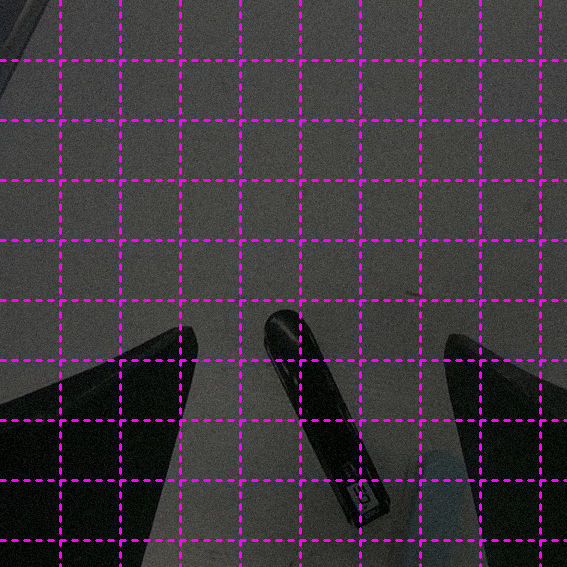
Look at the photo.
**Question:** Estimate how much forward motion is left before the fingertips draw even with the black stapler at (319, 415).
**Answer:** about 0.040 metres

